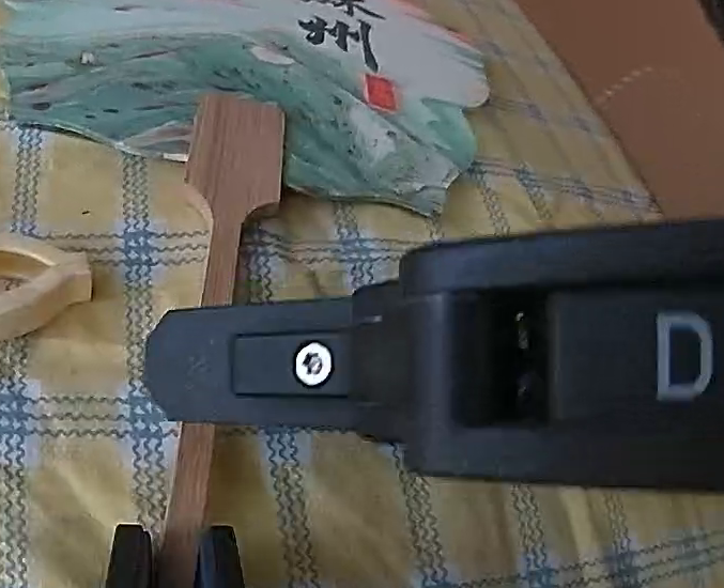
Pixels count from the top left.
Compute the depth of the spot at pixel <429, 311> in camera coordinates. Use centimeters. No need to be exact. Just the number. 7
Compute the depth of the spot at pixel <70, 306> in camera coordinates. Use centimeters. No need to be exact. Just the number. 14
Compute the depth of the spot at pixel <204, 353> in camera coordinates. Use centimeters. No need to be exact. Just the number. 10
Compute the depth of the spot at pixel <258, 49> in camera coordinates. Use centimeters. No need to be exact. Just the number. 22
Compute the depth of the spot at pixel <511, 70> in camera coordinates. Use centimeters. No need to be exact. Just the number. 30
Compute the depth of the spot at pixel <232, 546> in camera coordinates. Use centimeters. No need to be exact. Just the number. 11
